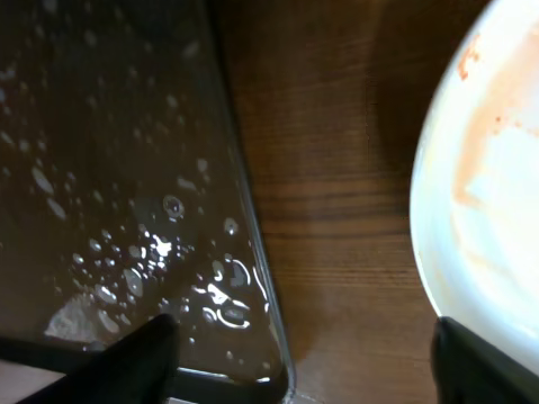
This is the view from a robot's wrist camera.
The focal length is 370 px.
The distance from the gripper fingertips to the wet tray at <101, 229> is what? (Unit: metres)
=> About 0.172 metres straight-line.
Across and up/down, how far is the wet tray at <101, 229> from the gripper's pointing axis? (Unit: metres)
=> Go 0.121 metres left and 0.035 metres down.
